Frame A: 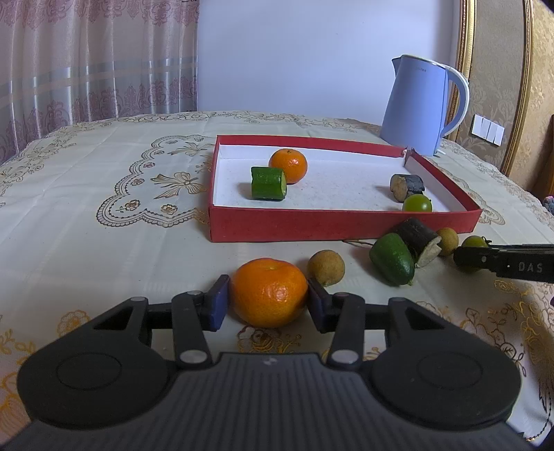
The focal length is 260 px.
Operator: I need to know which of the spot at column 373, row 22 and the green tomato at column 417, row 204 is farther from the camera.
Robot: The spot at column 373, row 22.
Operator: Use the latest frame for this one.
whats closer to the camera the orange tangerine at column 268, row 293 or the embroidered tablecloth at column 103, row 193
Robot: The orange tangerine.
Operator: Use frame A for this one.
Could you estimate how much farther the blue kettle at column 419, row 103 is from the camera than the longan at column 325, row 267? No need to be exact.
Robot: About 30 centimetres.
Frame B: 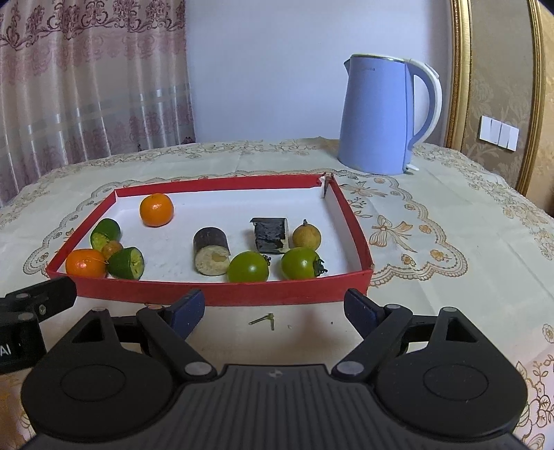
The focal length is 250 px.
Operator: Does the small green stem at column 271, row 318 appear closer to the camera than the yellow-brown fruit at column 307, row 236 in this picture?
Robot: Yes.
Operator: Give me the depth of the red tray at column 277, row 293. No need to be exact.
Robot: About 19 centimetres.
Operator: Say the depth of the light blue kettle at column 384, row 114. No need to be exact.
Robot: About 40 centimetres.
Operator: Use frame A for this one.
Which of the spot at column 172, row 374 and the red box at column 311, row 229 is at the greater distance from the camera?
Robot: The red box at column 311, row 229.
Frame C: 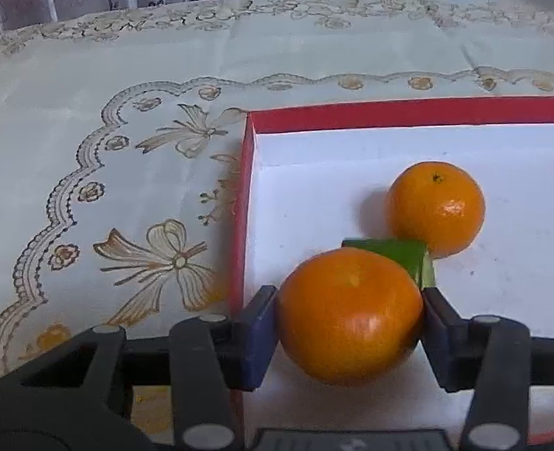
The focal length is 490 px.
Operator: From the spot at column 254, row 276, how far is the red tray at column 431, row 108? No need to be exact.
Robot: About 14 centimetres.
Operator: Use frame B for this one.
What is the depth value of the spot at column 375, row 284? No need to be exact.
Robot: About 22 centimetres.
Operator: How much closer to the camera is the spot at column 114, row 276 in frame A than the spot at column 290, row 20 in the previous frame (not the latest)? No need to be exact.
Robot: 66 centimetres.
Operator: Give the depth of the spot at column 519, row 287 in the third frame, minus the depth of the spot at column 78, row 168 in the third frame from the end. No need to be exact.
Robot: -12 centimetres.
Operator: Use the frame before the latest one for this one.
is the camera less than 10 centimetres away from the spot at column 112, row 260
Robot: No.
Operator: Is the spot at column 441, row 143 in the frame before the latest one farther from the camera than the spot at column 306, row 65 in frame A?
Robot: No.
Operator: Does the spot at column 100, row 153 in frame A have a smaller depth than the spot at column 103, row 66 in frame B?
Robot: Yes.
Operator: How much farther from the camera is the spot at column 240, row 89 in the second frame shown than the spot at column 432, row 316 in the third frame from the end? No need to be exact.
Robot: 102 centimetres.
